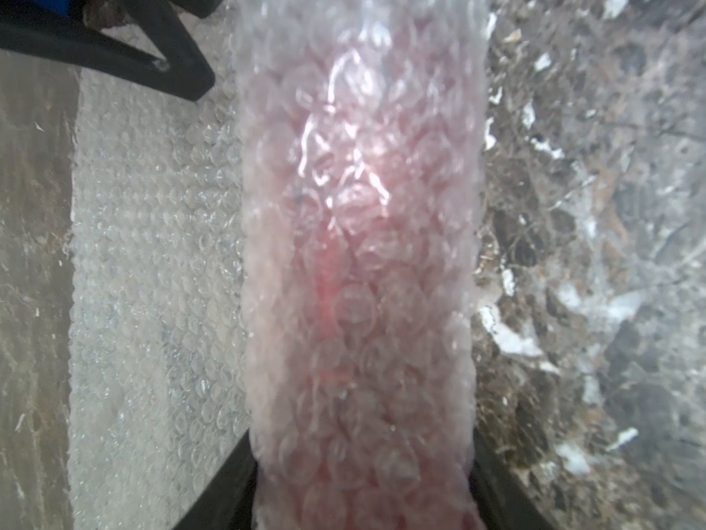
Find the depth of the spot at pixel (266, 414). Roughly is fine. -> 8 cm.
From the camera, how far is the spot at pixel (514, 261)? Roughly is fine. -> 9 cm.
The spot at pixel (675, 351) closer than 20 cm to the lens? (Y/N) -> Y.
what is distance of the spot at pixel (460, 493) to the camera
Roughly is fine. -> 7 cm.
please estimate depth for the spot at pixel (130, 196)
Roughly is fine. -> 18 cm.
